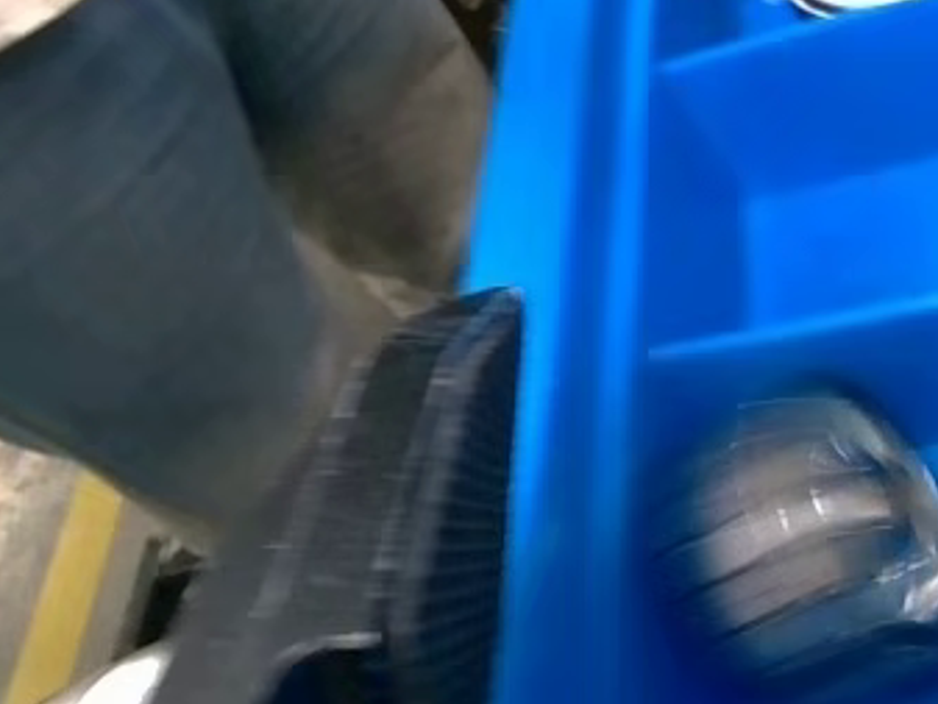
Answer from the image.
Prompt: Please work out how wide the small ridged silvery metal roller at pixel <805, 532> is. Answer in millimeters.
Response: 34 mm

